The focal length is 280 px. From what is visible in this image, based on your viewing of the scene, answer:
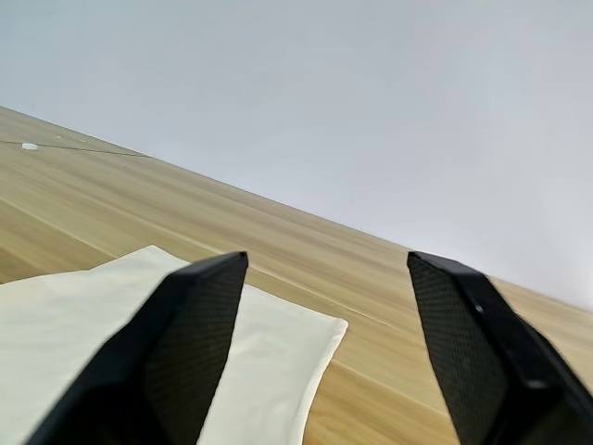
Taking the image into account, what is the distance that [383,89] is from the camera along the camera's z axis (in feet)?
1.749

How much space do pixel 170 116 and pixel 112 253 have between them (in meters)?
0.459

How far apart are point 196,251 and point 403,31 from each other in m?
0.514

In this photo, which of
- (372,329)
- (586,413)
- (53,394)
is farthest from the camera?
(372,329)

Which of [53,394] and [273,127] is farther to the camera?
[273,127]

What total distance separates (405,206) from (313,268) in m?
0.270

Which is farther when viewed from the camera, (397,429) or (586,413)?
(397,429)

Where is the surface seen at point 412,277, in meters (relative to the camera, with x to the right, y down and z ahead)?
(0.038, 0.014, 0.097)

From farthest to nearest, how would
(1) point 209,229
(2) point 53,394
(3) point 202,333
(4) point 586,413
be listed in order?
(1) point 209,229, (2) point 53,394, (3) point 202,333, (4) point 586,413

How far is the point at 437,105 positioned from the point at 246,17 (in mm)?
415

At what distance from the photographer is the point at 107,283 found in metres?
0.300

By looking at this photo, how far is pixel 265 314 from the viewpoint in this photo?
320 mm

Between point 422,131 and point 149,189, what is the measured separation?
1.772ft

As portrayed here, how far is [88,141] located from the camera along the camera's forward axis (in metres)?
0.740

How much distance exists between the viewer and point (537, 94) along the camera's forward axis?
1.536 ft

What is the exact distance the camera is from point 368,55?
1.715 ft

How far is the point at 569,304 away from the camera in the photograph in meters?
0.553

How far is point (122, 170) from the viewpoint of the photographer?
621 millimetres

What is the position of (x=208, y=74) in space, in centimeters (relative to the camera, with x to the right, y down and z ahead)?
(-20.5, -35.5, 61.7)

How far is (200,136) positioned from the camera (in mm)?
667

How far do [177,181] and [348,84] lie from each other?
0.420 metres

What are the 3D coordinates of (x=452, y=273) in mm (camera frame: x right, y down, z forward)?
(37, 9, 70)

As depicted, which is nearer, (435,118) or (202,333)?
(202,333)
